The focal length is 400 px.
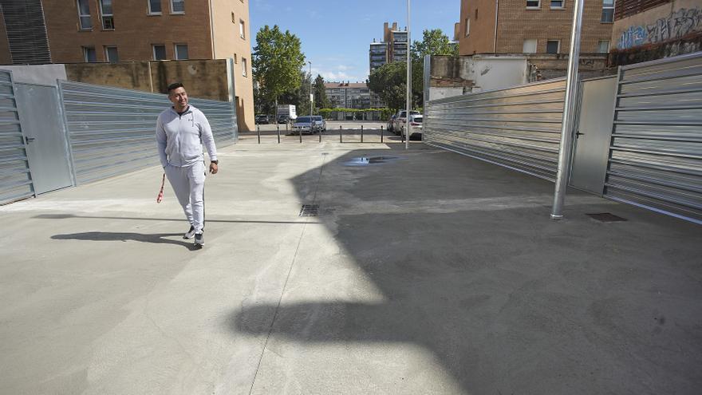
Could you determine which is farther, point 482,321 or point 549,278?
point 549,278

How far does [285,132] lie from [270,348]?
35.4 metres

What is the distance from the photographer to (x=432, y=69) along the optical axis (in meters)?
23.8

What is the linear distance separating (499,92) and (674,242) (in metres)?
8.75

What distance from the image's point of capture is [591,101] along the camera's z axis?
8.02m

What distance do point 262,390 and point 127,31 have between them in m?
33.7

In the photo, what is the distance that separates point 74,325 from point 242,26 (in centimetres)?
3645

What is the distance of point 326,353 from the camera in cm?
276

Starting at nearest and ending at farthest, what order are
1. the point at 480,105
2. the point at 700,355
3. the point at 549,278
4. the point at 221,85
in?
the point at 700,355
the point at 549,278
the point at 480,105
the point at 221,85

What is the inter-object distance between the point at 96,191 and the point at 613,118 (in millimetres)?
10683

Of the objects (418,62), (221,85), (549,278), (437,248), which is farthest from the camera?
(418,62)

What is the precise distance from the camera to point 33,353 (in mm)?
2785

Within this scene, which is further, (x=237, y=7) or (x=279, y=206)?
(x=237, y=7)

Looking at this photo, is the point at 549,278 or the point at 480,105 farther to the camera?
the point at 480,105

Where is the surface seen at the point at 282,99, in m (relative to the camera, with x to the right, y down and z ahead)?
(-13.37, -19.23, 78.44)

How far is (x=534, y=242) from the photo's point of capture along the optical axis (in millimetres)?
5031

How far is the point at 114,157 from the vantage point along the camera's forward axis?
11.1m

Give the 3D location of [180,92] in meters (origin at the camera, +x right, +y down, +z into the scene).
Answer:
(-2.01, -1.24, 4.73)

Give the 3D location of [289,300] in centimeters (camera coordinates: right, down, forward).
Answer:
(-54, 91, 354)

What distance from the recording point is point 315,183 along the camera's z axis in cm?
967

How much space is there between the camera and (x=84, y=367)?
2.62 meters

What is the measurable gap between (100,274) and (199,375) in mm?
2338

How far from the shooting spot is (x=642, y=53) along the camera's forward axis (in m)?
13.5
